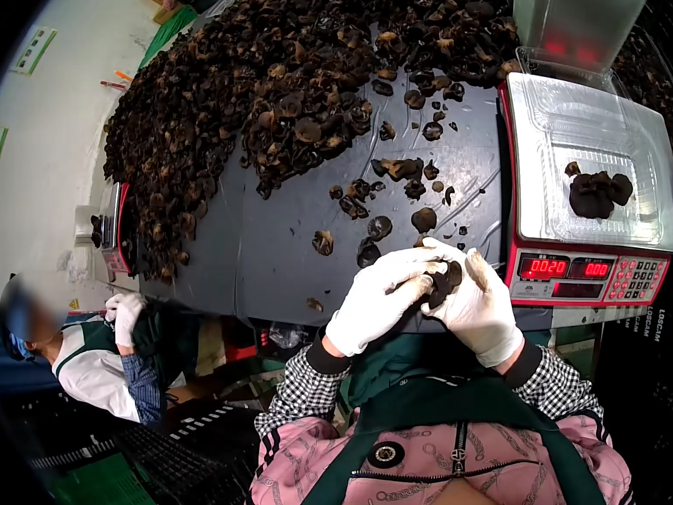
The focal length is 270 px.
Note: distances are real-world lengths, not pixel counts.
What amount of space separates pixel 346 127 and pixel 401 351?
0.382 metres

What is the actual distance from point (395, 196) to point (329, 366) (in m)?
0.261

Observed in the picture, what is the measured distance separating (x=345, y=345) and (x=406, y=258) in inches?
4.77

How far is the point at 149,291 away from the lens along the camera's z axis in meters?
0.683

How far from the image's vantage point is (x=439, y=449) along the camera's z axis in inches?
6.88

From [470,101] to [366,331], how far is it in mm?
384

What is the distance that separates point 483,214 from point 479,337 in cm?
18.0

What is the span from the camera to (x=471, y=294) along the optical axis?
0.959 ft

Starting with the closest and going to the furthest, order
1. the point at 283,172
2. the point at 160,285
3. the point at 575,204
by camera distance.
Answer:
the point at 575,204
the point at 283,172
the point at 160,285

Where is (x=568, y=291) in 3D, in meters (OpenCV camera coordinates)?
(0.303, 0.055, 0.249)

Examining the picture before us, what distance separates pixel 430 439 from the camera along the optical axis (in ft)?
0.610

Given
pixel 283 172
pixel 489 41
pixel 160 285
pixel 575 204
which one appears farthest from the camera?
pixel 160 285

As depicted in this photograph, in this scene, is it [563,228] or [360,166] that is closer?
[563,228]

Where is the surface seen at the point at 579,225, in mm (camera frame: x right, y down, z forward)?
(263, -29, 198)

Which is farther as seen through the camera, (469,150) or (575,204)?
(469,150)

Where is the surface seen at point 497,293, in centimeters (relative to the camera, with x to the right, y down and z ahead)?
(17.5, 4.6, 25.0)

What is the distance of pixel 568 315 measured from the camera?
282 mm

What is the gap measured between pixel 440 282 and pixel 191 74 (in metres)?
0.683

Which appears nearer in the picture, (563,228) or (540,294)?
(563,228)

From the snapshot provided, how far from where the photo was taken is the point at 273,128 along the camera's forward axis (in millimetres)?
406

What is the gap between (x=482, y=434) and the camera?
17.5cm

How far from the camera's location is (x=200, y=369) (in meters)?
0.858

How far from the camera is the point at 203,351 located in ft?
2.870
